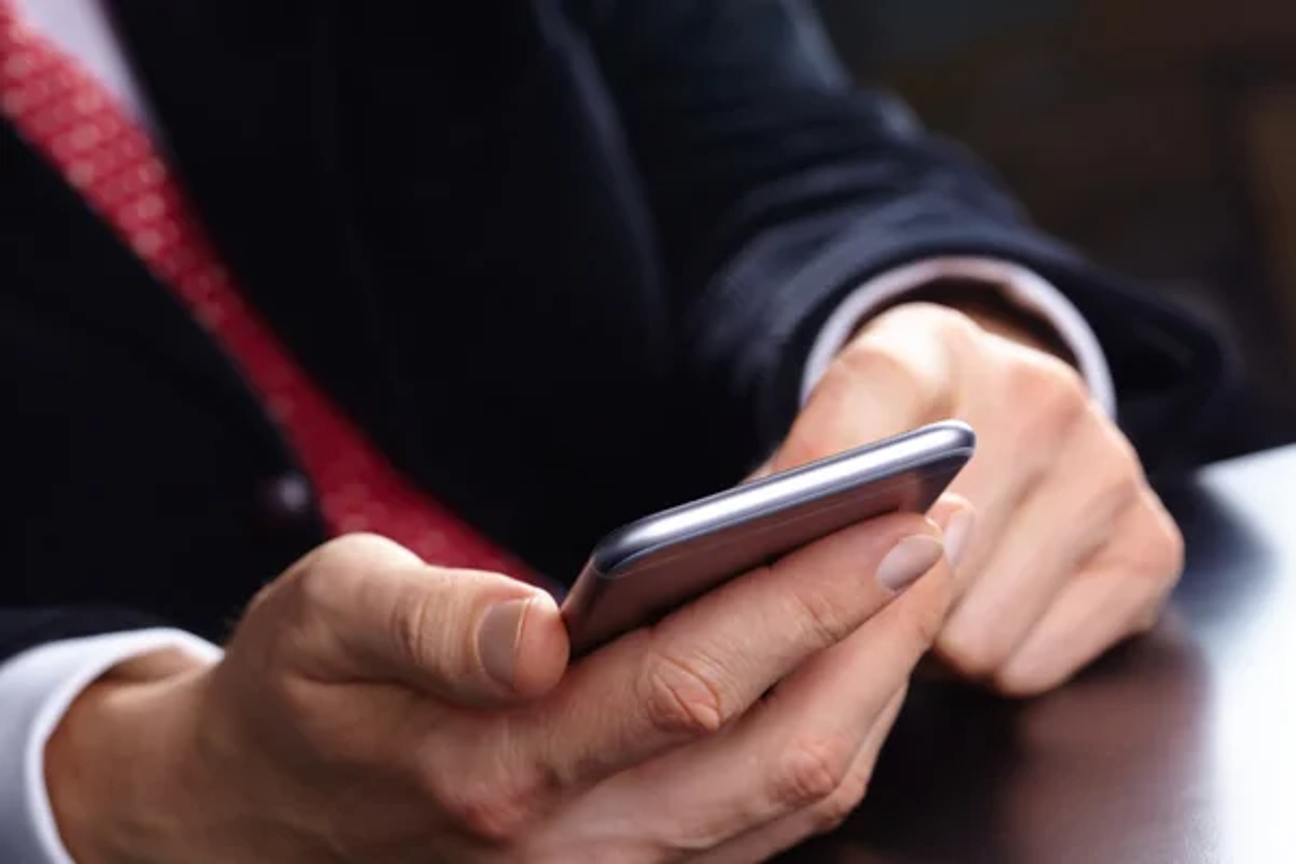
Range to the smartphone at (752, 530)?
(A) 14.8 in
(B) 23.9 in
(A) 14.8 in
Range to point (355, 716)?
(A) 16.8 in
(B) 10.9 in
(A) 16.8 in
Range to point (273, 720)?
(A) 10.3 in
(B) 17.1 in
(B) 17.1 in
